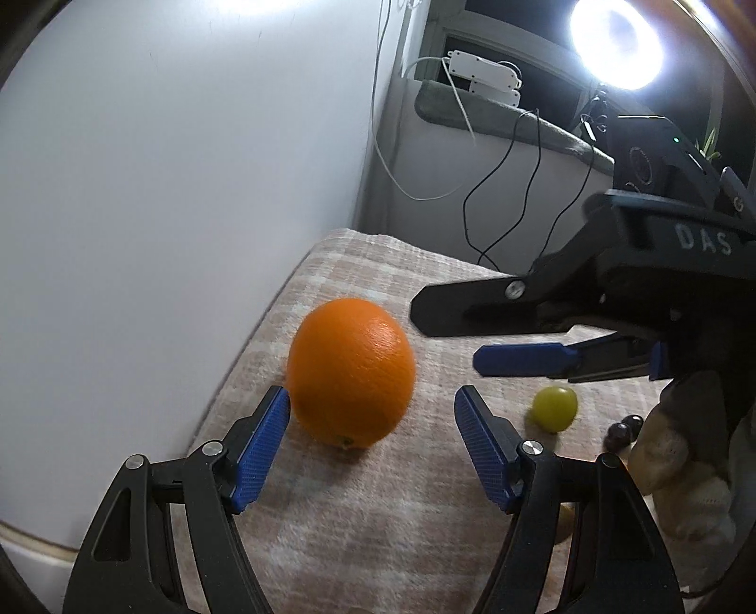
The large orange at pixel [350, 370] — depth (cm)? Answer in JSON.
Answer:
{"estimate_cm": 11.5}
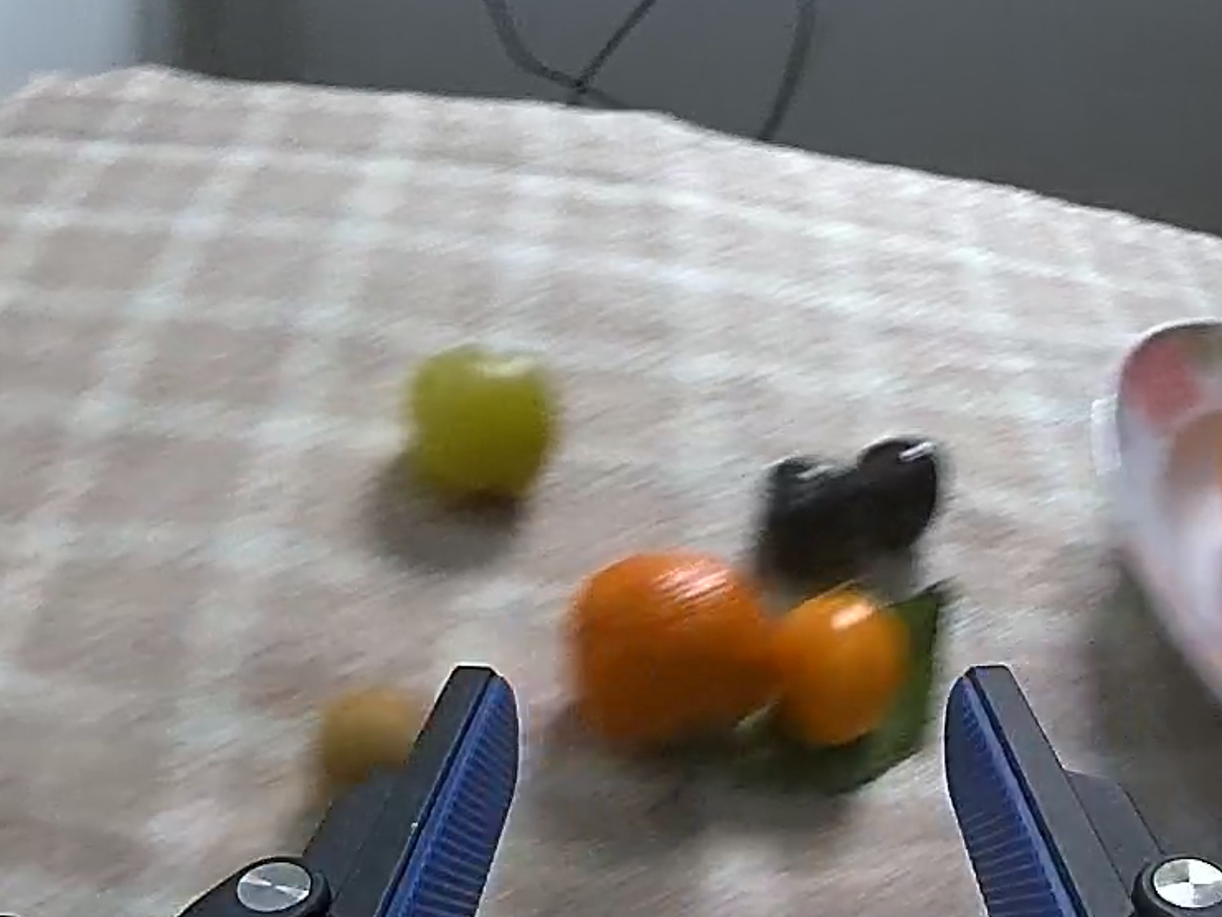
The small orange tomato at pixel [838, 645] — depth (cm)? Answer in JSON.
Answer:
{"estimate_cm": 18.1}
